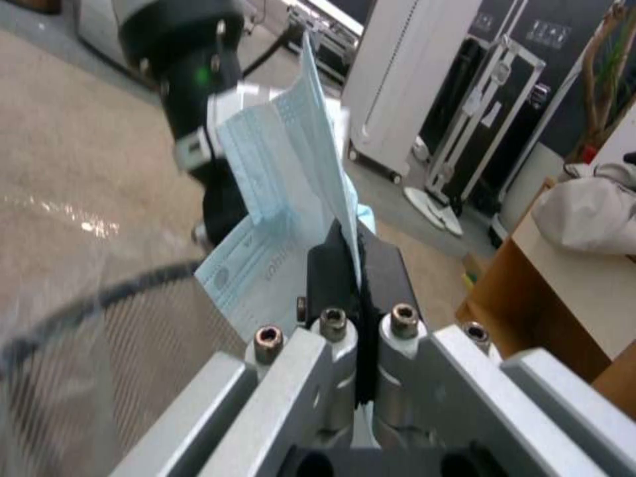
**Need to know the nearer one: point (x=591, y=58) or point (x=498, y=328).**
point (x=498, y=328)

**Measured from the camera, is point (x=171, y=178) farther than point (x=400, y=30)? Yes or no?**
no

**Point (x=427, y=94) is how far from the camera, in m?**
1.59 m

**Looking at this photo, what's the depth of point (x=384, y=203), in m?**
1.59 m

**Can you measure point (x=400, y=30) to point (x=353, y=148), in m?**
0.46 m

**What's the camera's distance to point (x=353, y=148), in m?**
1.69 m

